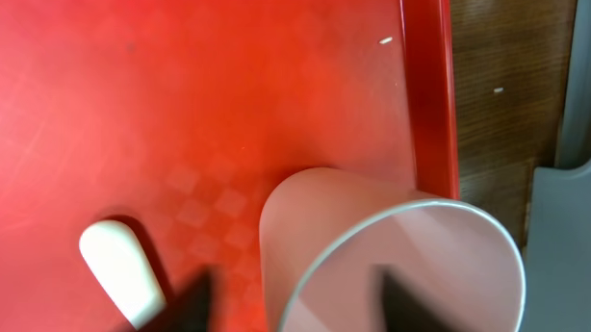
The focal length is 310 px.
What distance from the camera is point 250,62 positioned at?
5.39 inches

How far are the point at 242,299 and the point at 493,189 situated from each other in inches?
6.44

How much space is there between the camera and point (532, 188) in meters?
0.198

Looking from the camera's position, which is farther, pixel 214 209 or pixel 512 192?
pixel 512 192

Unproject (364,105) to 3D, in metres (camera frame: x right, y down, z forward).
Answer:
(0.034, -0.030, 0.155)

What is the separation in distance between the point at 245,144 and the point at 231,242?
0.049 meters

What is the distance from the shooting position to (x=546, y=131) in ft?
0.634

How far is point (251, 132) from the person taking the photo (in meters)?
0.143

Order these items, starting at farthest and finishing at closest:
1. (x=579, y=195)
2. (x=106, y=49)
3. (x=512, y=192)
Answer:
(x=512, y=192) → (x=579, y=195) → (x=106, y=49)

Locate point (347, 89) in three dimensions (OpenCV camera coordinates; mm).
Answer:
(25, -37, 151)

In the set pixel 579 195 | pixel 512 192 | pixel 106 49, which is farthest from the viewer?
pixel 512 192

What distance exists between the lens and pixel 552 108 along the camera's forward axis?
191mm

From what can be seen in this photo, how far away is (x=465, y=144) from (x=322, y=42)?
10.3 cm

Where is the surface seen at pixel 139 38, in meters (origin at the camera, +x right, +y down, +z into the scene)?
(-0.062, -0.051, 0.124)

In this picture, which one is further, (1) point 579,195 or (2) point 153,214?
(1) point 579,195

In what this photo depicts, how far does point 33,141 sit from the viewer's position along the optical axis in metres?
0.123

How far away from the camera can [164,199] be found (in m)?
0.140

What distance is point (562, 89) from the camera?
0.189 meters

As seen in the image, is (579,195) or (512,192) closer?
(579,195)

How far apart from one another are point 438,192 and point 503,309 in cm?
8.2

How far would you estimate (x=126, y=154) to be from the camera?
13.2 centimetres

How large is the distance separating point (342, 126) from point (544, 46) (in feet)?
0.441

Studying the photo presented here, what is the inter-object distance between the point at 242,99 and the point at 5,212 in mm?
106
